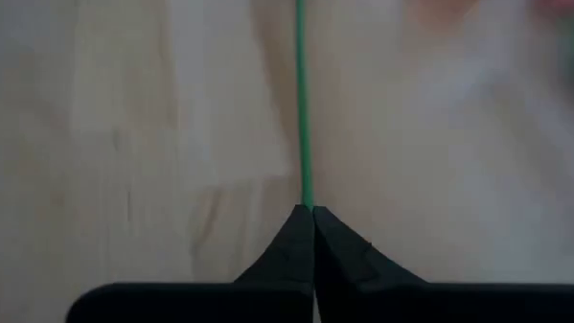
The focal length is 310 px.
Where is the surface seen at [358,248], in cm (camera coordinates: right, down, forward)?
(1.7, 2.0, 7.3)

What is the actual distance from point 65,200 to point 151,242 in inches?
1.54

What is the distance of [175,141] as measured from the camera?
139 mm

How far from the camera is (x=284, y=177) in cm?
13.8

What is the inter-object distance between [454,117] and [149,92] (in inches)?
6.17

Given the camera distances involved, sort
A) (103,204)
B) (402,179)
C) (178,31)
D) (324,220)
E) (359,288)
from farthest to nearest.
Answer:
(178,31), (402,179), (103,204), (324,220), (359,288)

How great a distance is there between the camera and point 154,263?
116mm

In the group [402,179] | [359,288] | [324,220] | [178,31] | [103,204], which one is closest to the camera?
[359,288]

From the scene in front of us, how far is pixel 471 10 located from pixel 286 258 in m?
0.23

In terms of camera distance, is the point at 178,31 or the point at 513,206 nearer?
the point at 513,206

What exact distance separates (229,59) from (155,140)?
58 mm

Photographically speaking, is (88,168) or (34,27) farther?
(34,27)

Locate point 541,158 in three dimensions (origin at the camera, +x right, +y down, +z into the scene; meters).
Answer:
(0.133, -0.001, 0.162)

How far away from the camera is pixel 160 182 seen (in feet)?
0.42

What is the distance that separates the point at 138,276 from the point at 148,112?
7.2 centimetres

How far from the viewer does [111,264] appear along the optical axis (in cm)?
11.3

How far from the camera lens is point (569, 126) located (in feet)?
0.57

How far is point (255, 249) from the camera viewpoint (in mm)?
123

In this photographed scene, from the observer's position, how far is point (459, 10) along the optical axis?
0.21 meters

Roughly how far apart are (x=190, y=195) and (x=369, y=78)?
11.2 cm

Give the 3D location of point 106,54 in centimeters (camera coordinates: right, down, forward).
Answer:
(-9.1, -5.4, 15.5)

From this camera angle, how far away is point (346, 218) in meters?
0.13

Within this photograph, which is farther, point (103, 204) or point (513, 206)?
point (513, 206)
